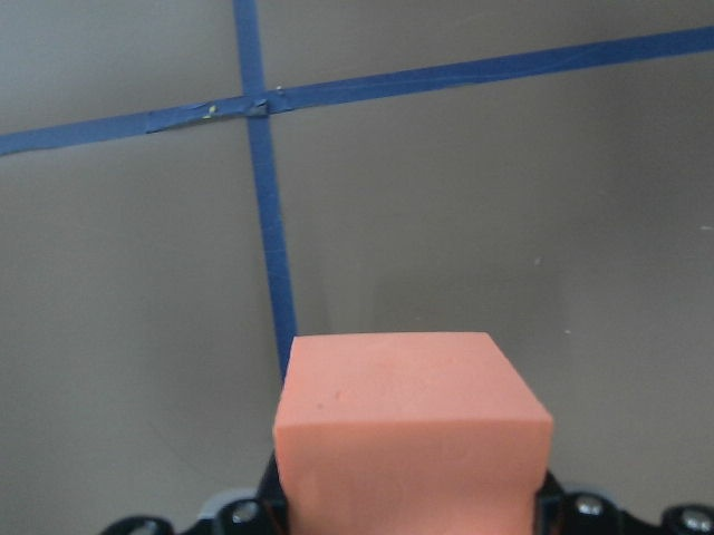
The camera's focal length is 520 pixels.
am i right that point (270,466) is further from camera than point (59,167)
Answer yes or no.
no
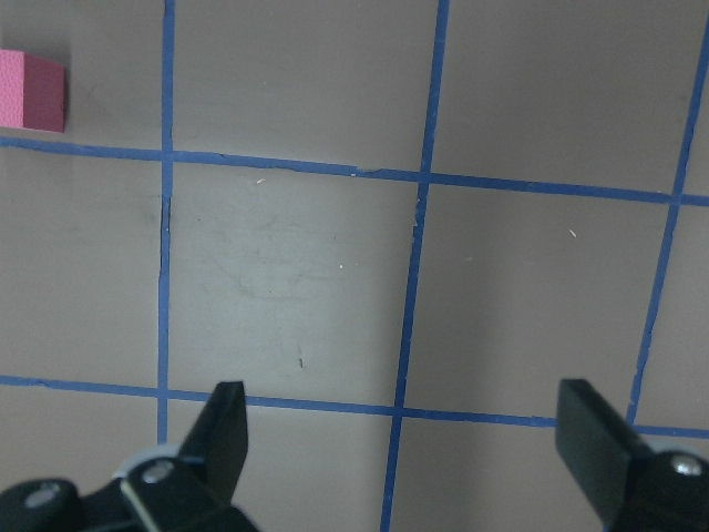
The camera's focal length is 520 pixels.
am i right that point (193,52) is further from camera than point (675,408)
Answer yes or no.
no
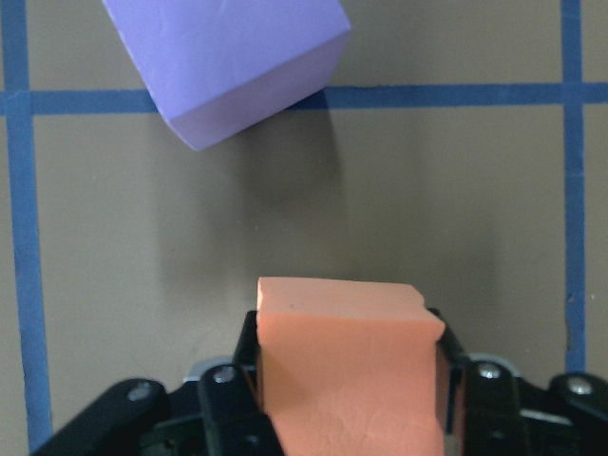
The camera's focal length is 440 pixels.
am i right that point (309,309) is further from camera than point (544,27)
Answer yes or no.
no
